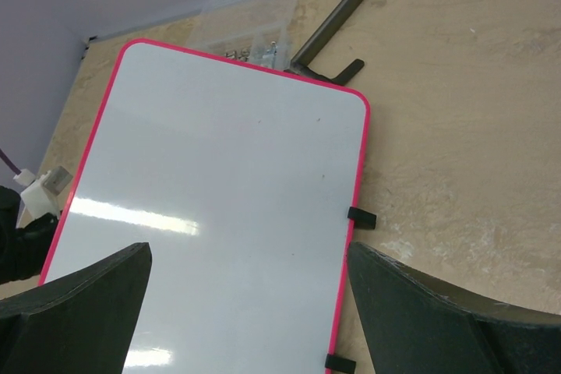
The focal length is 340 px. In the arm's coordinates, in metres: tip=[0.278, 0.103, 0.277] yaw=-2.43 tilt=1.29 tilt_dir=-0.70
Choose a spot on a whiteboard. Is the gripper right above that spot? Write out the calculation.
Whiteboard: at (220, 171)
Spot straight below the gripper: (365, 307)
Offset right in the image ≈ -0.114 m
Offset up in the image ≈ 0.138 m
Image right, in the arm's axes = (cos(yaw), sin(yaw)) = (cos(-2.43), sin(-2.43)) = (-0.757, -0.653)
Image up, in the arm's axes = (-sin(yaw), cos(yaw)) = (0.653, -0.757)
Move = offset right * image right + offset up * image up = -0.114 * (-0.757, -0.653) + 0.138 * (0.653, -0.757) = (0.176, -0.030) m
New position = tip + move = (0.278, 0.103) + (0.176, -0.030) = (0.454, 0.073) m
Distance to move = sqrt(0.176^2 + (-0.030)^2) = 0.179 m
Lined up (within 0.02 m)? 0.179 >= 0.02, so no
